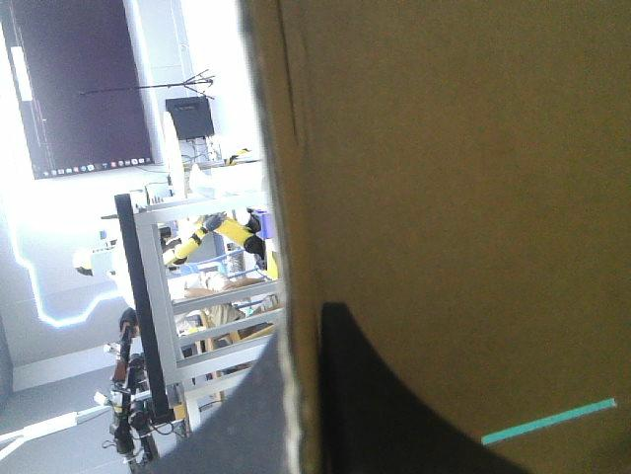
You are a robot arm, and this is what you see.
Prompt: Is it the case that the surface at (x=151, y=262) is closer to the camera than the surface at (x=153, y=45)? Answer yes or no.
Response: yes

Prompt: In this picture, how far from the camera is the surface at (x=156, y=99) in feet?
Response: 16.6 feet

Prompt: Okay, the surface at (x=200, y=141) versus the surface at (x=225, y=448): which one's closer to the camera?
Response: the surface at (x=225, y=448)

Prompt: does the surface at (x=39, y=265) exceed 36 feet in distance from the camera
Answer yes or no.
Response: no

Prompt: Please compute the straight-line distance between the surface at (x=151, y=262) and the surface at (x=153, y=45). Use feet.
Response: 12.8 feet

